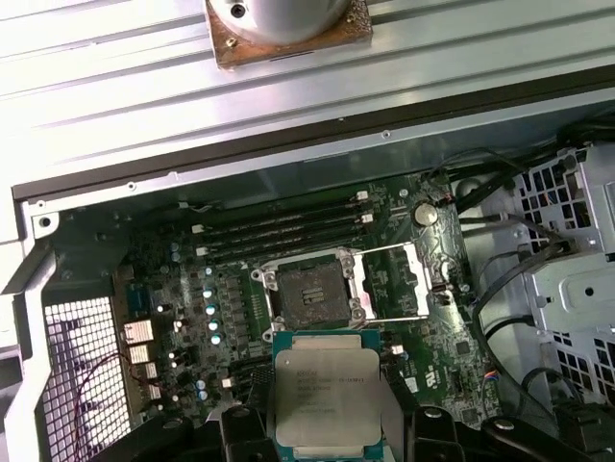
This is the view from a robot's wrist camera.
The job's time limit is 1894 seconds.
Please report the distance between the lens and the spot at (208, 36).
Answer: approx. 14.9 inches
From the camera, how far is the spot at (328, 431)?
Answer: approx. 5.9 inches
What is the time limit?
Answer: The time limit is 1894 seconds.
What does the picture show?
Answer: A gripper holds a CPU over a green motherboard with an open processor socket inside a metal computer case.
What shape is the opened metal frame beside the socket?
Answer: Roughly rectangular, with an open middle
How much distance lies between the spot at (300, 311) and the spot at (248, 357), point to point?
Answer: approx. 2.4 inches
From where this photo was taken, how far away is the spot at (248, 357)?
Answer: approx. 13.4 inches
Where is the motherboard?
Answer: Inside an open metal computer case
